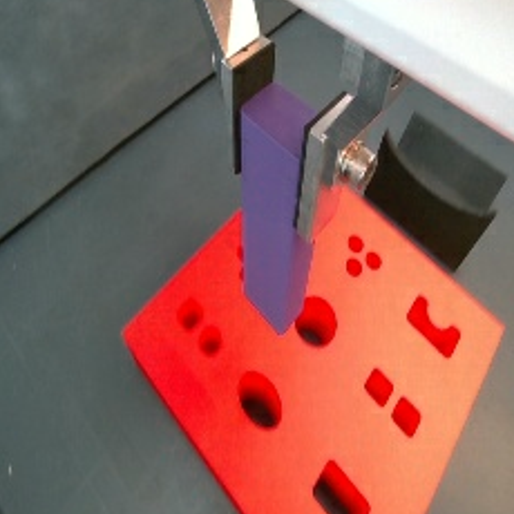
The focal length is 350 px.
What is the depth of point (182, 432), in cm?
29.3
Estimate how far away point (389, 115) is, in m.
0.476
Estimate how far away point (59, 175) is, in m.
0.384
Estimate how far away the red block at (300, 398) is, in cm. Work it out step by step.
Physical size ≈ 22.7 cm
Endpoints: (222, 483), (429, 261)
Apparent size = √((429 - 222)² + (483 - 261)²) = 304 px
Distance = focal length × physical size / apparent size = 350 × 22.7 / 304 = 26.1 cm
